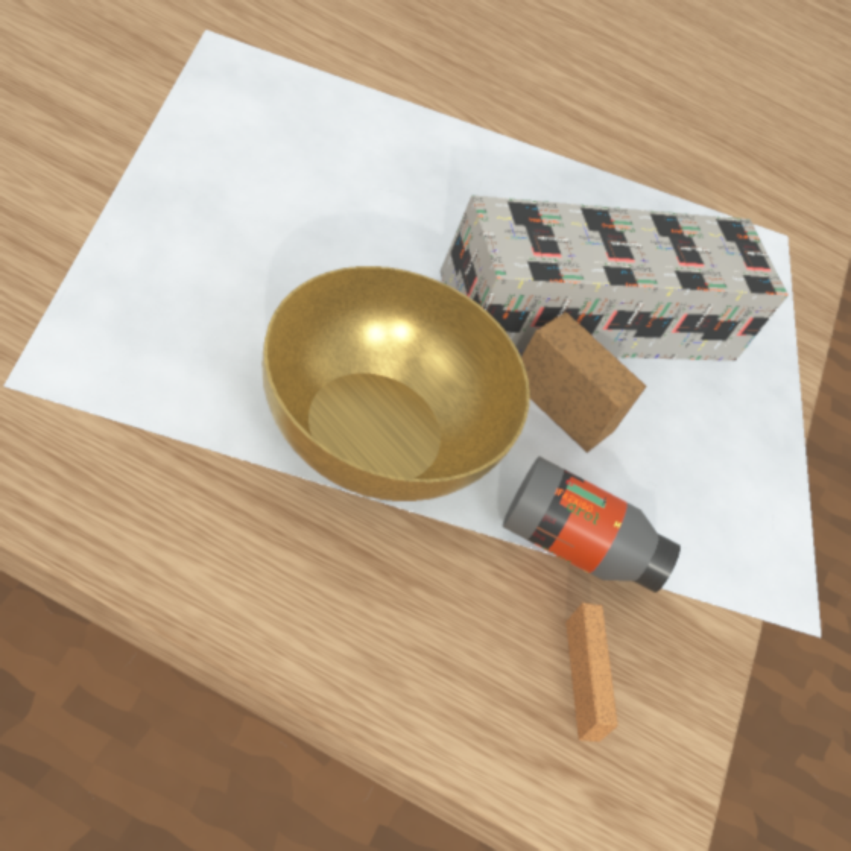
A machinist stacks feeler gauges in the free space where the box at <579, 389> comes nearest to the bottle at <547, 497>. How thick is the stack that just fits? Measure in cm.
4.6
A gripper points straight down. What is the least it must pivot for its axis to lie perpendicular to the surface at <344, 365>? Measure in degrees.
37
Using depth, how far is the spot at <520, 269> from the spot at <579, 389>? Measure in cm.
7.8
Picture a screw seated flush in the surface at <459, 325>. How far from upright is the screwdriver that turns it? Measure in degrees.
74
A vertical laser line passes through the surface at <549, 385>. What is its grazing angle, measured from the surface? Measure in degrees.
0
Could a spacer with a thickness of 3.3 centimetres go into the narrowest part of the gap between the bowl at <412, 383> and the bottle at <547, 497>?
No.
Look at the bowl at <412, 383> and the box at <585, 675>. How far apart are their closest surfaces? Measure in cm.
8.3
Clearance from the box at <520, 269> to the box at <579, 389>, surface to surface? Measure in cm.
0.4
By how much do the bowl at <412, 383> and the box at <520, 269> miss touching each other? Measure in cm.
1.8
